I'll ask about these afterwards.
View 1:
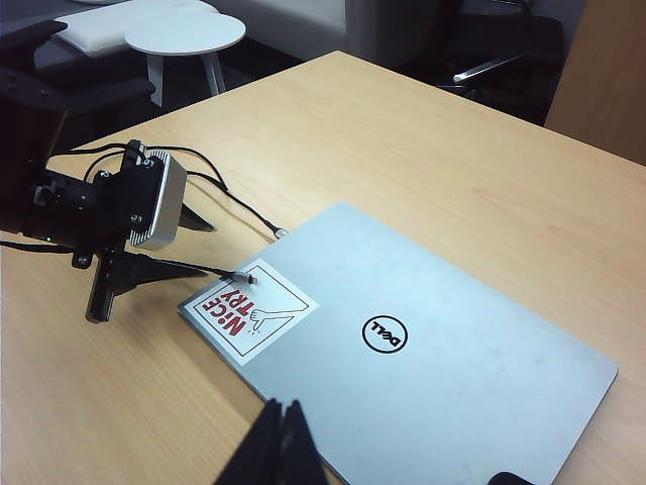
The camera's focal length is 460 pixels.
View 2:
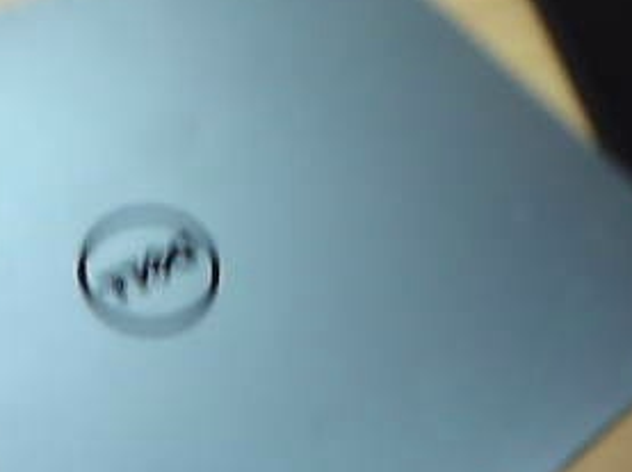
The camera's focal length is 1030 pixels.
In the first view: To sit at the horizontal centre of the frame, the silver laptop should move left.
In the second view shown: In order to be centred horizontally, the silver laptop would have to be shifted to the right.
